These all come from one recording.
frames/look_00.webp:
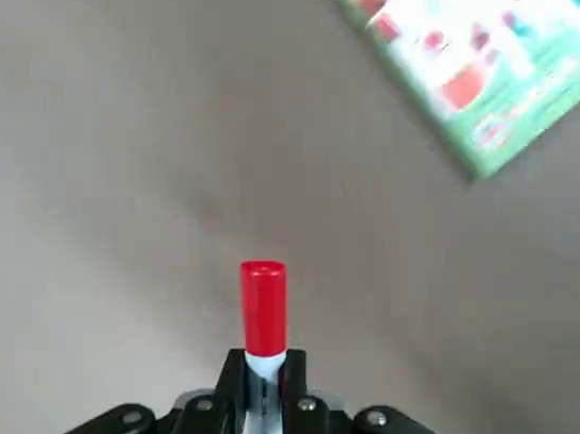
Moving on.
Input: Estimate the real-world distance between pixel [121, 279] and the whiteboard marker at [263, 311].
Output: 231 mm
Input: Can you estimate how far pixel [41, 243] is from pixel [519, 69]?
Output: 422 mm
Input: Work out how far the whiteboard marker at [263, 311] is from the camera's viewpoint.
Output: 134 mm
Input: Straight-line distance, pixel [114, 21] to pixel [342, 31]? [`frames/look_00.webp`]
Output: 185 mm
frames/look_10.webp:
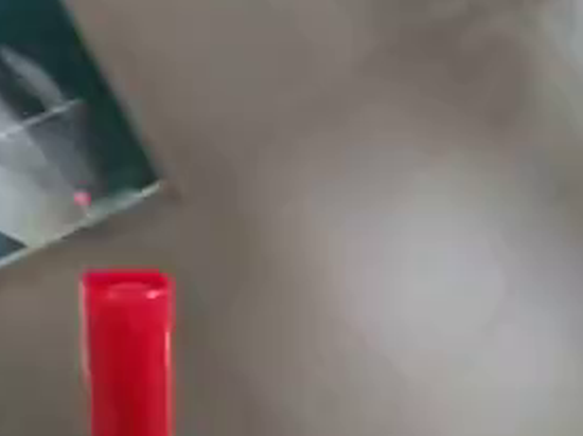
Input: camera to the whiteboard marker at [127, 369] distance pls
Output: 130 mm
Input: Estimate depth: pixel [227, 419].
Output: 463 mm
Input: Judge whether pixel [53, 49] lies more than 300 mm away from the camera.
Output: Yes
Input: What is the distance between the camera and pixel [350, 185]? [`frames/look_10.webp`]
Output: 539 mm
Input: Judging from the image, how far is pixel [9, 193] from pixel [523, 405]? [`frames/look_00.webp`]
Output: 471 mm
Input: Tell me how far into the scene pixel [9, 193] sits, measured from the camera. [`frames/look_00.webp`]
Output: 319 mm
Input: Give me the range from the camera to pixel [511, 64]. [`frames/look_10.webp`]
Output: 623 mm
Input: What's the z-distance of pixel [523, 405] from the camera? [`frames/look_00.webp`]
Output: 364 mm
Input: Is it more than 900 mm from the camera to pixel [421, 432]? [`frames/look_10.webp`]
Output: No
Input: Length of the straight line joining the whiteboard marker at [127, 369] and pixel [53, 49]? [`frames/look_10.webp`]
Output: 381 mm
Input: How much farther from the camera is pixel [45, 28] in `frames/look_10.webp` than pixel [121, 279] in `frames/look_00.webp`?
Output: 147 mm
